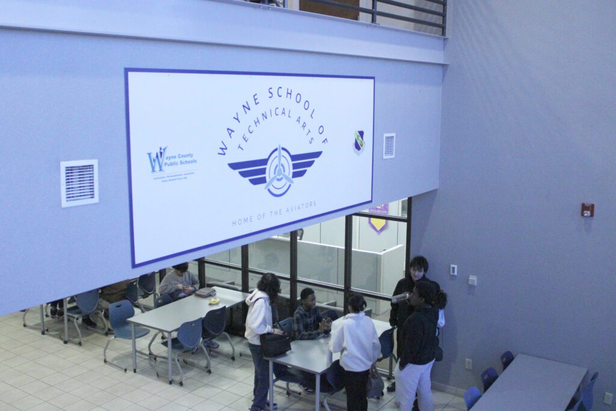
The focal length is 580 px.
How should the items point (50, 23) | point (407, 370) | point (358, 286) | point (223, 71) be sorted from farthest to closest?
1. point (358, 286)
2. point (407, 370)
3. point (223, 71)
4. point (50, 23)

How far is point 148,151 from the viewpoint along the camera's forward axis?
10.6 feet

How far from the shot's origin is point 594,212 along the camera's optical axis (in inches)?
219

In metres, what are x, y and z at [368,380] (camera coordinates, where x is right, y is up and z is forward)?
(0.60, -1.72, 5.75)

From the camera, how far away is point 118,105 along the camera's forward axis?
9.98 feet

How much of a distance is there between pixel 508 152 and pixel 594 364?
7.36ft

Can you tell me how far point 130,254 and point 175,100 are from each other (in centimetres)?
91

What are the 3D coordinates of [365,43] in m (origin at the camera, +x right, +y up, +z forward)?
(0.48, 1.34, 4.84)

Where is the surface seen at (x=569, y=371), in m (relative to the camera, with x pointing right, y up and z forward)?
(2.55, -1.62, 5.69)

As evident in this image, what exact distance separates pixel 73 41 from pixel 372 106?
287 centimetres

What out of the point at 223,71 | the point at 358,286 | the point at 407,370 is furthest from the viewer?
the point at 358,286

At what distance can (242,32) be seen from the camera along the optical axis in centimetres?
370

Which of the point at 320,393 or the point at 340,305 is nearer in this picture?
the point at 320,393

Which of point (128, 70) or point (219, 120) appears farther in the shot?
point (219, 120)

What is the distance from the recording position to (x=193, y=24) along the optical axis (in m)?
3.37

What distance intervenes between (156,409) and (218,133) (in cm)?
394

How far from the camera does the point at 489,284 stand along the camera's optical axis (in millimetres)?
6242

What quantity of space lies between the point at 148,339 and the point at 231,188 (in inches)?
205

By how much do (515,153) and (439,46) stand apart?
1353 millimetres

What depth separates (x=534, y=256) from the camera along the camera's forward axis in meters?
5.94

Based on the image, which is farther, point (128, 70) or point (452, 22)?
point (452, 22)

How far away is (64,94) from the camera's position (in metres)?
2.78

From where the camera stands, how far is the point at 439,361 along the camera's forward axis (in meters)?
6.49
